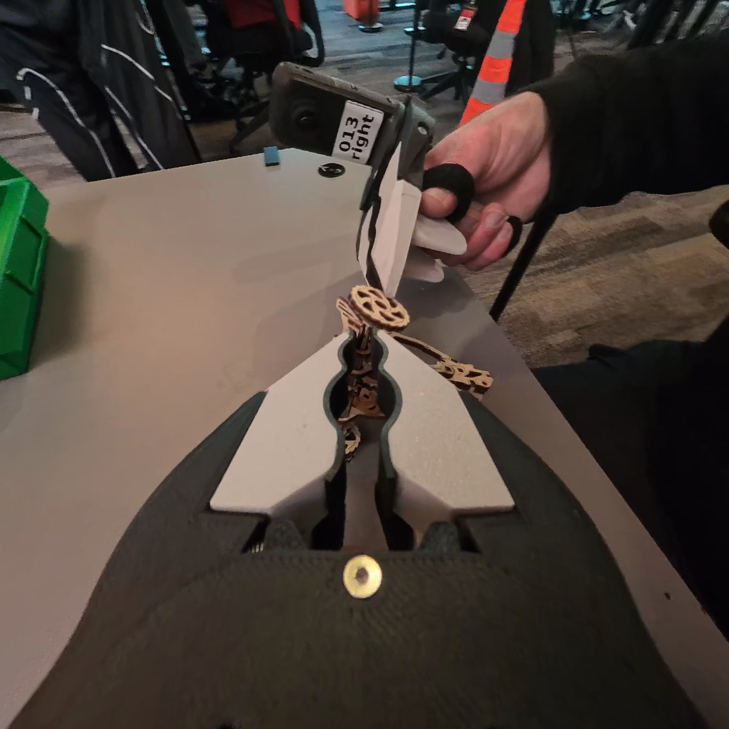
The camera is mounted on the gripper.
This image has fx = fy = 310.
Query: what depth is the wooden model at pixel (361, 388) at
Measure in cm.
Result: 15.9 centimetres
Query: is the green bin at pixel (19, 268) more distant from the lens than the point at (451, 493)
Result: yes
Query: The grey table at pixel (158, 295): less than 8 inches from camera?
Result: no
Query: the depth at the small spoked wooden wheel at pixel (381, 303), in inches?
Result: 6.0 inches
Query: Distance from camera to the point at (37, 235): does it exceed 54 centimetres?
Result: no
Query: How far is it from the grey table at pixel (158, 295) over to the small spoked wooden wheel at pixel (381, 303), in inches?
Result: 9.3 inches
